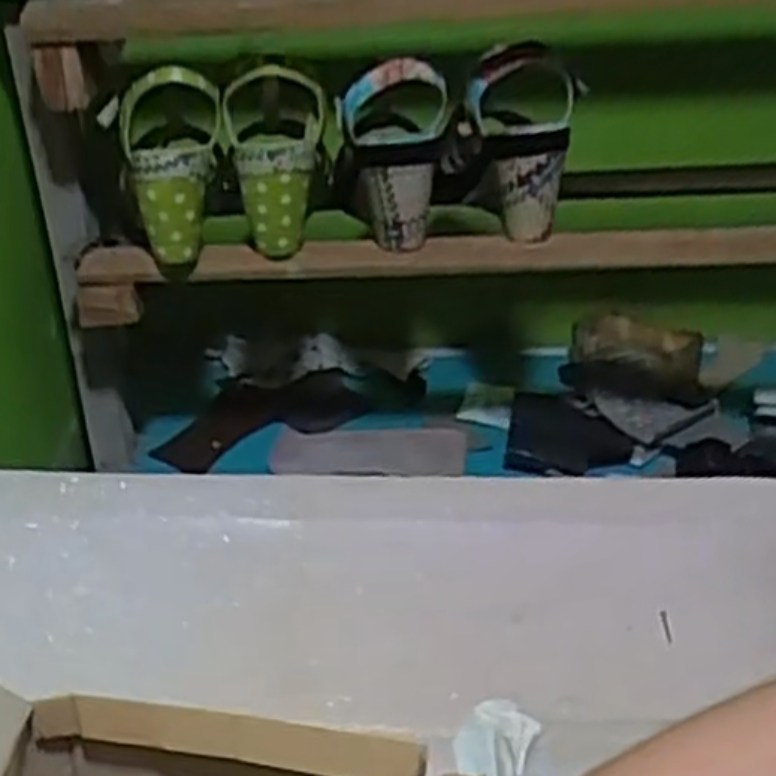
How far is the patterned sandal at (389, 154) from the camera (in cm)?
85.4
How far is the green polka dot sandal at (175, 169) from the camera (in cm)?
88.0
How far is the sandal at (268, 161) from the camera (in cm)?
88.4
